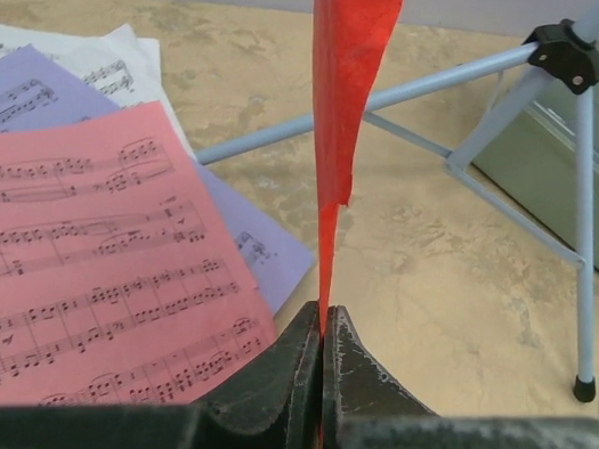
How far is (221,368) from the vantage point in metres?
0.332

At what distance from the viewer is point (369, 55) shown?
109mm

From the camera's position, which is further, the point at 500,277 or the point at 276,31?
the point at 276,31

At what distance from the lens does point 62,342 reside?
0.977 ft

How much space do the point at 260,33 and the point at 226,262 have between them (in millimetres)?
309

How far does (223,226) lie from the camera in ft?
1.277

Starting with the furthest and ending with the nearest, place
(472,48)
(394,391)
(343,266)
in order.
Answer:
1. (472,48)
2. (343,266)
3. (394,391)

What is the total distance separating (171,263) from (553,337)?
0.389m

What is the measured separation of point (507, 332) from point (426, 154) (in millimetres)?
218

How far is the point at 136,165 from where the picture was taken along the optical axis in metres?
0.393

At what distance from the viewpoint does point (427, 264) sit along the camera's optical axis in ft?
1.567

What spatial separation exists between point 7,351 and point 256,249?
0.564 feet

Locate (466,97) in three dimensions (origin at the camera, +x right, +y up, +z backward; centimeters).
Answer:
(22.7, 17.3, -65.0)

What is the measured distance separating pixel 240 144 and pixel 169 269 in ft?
0.377

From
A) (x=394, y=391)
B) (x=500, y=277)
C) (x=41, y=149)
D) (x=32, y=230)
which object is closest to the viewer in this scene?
(x=394, y=391)

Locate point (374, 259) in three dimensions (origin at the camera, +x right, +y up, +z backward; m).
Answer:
(0.072, -0.033, -0.460)

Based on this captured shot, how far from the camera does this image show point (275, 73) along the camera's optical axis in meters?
0.540

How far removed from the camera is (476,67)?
13.83 inches

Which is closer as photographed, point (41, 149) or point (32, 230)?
point (32, 230)

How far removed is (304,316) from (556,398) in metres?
0.433

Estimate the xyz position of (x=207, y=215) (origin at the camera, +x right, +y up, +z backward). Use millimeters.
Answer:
(-70, 7, -389)

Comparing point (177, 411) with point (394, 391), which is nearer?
point (177, 411)

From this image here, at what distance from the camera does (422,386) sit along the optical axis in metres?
0.408
